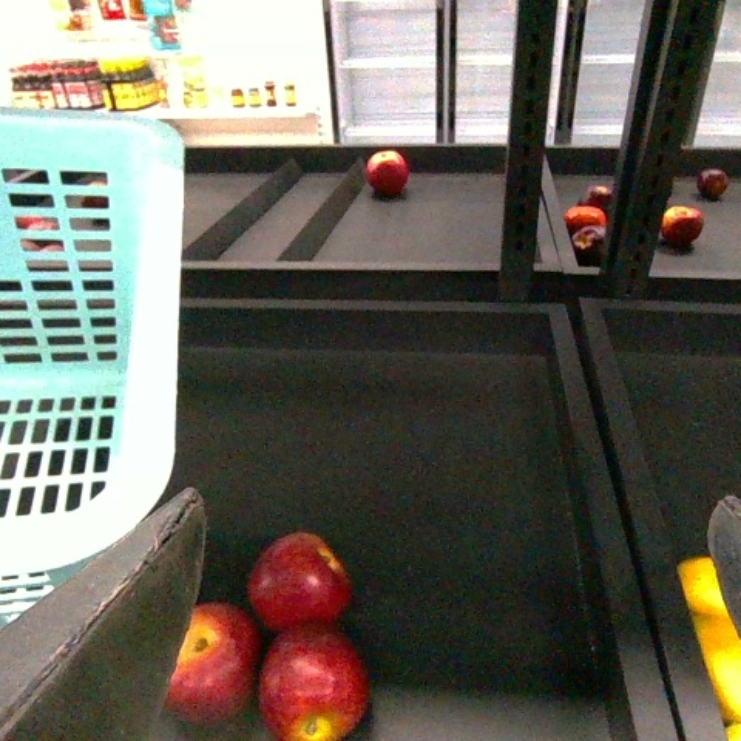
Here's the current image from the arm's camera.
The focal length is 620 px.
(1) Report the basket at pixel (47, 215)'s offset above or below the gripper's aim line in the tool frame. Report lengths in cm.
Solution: 2.6 centimeters down.
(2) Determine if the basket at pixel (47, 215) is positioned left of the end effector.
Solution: yes
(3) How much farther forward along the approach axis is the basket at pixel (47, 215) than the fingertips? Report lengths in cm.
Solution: About 27.8 centimeters.
